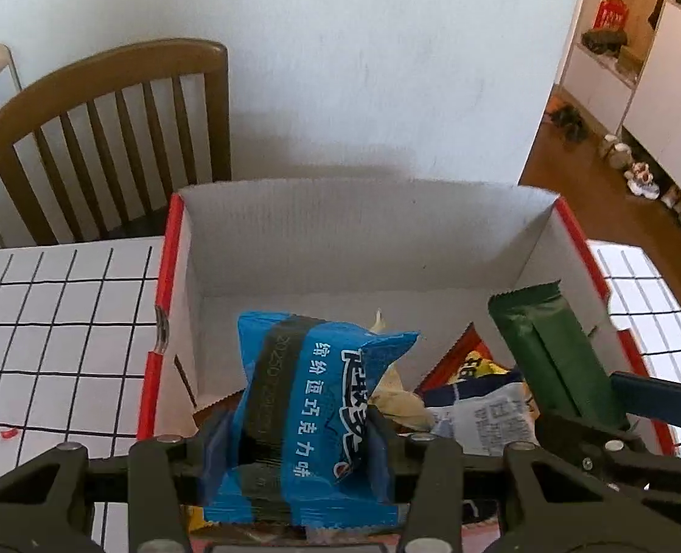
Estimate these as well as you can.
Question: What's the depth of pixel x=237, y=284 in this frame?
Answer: Depth: 34.8 centimetres.

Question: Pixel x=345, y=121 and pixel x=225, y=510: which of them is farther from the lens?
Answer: Pixel x=345, y=121, I'd say.

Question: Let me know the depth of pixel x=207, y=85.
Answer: Somewhere near 76.7 centimetres.

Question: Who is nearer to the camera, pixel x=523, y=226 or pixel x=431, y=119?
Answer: The closer one is pixel x=523, y=226.

